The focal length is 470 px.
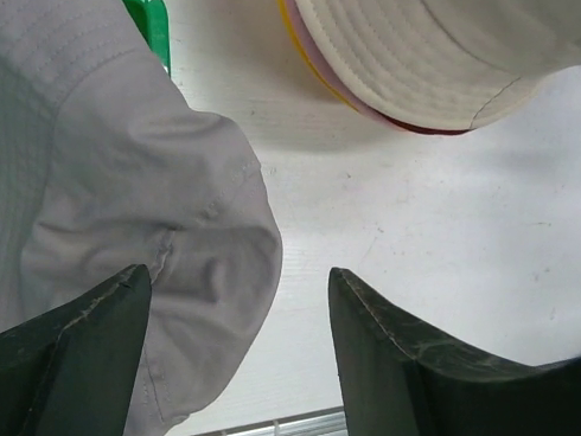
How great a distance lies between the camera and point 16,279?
0.761 feet

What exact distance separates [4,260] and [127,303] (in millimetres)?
158

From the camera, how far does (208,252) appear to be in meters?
0.21

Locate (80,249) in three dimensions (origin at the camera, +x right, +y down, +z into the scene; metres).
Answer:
(-0.102, 0.015, 0.217)

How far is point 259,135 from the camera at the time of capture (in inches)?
13.42

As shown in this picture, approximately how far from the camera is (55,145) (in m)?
0.20

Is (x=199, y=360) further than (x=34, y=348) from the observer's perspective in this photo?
Yes

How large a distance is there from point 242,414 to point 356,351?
0.958 feet

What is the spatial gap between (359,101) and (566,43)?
0.302 ft

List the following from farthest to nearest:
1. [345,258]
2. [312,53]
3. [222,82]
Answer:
[345,258] → [222,82] → [312,53]

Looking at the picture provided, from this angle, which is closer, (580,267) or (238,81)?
(238,81)

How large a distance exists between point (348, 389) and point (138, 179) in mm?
123

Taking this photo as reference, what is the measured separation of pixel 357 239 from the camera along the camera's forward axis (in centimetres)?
39.2

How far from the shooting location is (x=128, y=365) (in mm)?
126

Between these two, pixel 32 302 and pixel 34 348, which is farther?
pixel 32 302

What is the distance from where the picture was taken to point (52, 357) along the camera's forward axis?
7.9cm

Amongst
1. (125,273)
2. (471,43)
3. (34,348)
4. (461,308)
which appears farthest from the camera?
(461,308)

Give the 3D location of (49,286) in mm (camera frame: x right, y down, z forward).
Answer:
(-118, 33, 218)

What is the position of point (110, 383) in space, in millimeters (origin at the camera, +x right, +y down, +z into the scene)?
(-44, 41, 110)

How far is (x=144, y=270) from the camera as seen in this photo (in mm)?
142

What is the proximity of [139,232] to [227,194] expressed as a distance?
0.05 m

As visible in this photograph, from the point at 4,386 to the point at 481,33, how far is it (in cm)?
21.2

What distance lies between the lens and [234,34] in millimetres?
322
